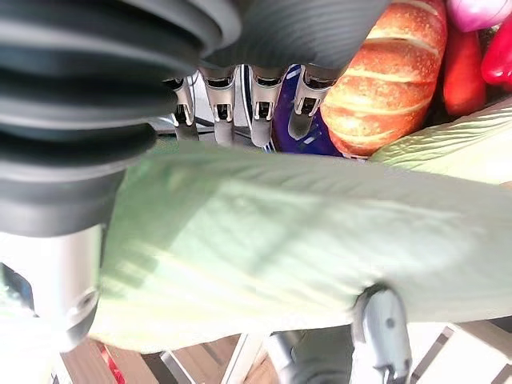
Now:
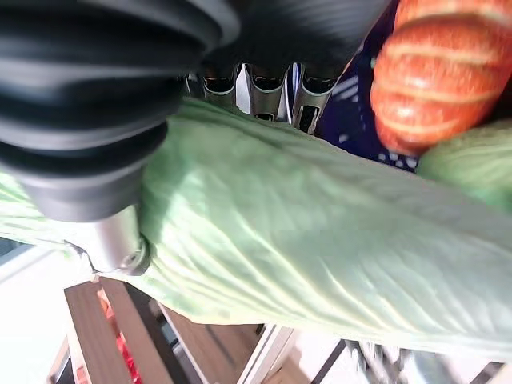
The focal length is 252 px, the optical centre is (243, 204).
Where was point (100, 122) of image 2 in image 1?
on the gripper
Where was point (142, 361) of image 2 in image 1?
[130, 371]
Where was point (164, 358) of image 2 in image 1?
[152, 366]
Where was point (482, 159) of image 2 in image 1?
[413, 163]
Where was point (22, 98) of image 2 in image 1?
on the gripper
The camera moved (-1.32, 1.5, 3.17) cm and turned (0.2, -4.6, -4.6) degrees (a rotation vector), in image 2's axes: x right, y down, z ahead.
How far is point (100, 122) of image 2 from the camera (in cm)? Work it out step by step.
Same point in image 1: it moves with the camera, so can't triangulate
Depth by eye ≈ 4.6 cm
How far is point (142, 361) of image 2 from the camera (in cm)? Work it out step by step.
Same point in image 1: (130, 371)
Lens distortion: small
With the camera's turn undone = (130, 371) rotated by (-0.2, 4.6, 4.6) degrees = (141, 358)
Parallax in y = 358 - 361 = -3 px, too small to triangulate
Depth by eye ≈ 51.2 cm
